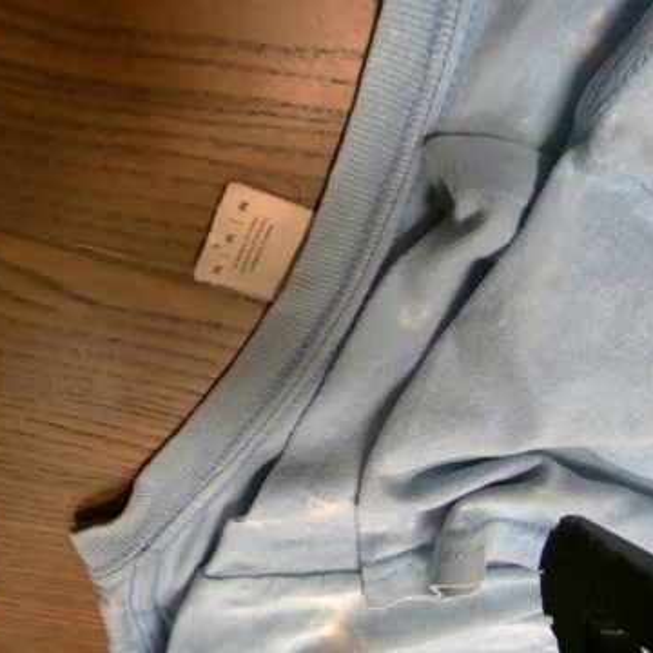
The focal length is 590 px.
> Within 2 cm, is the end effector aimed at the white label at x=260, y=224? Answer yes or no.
no
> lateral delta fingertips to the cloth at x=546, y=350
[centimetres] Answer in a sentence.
The left/right gap between the gripper fingers and the cloth at x=546, y=350 measures 7.9 cm to the right.
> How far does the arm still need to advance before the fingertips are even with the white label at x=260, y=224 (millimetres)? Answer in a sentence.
The axial distance from the jaws to the white label at x=260, y=224 is 73 mm.
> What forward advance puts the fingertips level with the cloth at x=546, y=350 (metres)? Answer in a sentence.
Ignoring sideways offset, the cloth at x=546, y=350 is ahead of the fingertips along the approach axis by 0.075 m.
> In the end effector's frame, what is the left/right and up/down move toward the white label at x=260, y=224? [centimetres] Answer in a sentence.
Aligning the claw with the white label at x=260, y=224 in gripper coordinates takes 0.1 cm to the left and 3.1 cm up.
